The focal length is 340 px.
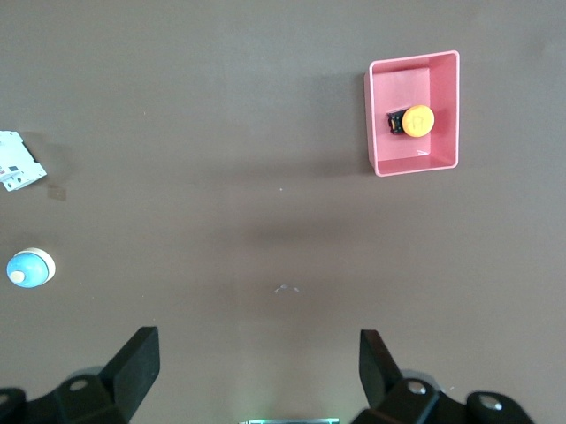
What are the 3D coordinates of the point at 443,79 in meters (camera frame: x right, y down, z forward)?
(0.208, -0.176, 0.446)

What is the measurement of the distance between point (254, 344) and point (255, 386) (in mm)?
95

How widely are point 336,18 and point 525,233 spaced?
442 millimetres

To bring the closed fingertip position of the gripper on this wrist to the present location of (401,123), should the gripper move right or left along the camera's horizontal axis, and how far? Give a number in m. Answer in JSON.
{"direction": "right", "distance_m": 0.167}

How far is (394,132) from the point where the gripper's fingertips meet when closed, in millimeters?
391

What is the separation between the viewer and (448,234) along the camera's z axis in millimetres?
547

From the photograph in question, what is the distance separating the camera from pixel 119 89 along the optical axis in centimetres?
49.0

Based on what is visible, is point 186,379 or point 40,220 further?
point 186,379

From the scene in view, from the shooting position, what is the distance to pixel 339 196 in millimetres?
532

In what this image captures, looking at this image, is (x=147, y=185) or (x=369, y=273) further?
(x=369, y=273)

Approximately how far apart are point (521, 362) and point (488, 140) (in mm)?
416

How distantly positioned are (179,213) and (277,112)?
0.716ft

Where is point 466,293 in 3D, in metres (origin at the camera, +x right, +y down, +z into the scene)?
(0.307, 0.136, 0.577)

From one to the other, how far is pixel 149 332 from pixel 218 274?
1.432ft

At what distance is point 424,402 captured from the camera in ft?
0.321

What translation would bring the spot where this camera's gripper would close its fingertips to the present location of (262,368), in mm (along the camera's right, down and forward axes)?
(-32, 226, 463)

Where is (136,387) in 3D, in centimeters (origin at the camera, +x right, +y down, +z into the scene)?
(-5.5, 6.5, 12.6)

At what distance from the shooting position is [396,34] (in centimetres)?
46.6

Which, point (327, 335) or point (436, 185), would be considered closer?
point (436, 185)

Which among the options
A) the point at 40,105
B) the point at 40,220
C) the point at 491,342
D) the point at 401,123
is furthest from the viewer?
the point at 491,342

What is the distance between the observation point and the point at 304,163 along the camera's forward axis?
0.518 m

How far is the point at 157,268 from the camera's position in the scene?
0.571 metres

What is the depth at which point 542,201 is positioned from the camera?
52.9 centimetres

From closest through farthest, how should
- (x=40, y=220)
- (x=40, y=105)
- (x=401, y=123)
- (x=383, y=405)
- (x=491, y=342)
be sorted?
(x=383, y=405), (x=401, y=123), (x=40, y=105), (x=40, y=220), (x=491, y=342)

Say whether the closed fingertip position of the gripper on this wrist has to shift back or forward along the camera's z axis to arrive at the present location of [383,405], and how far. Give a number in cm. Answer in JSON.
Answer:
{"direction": "back", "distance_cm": 6.7}

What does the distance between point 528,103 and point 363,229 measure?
0.296 meters

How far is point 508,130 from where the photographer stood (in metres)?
0.500
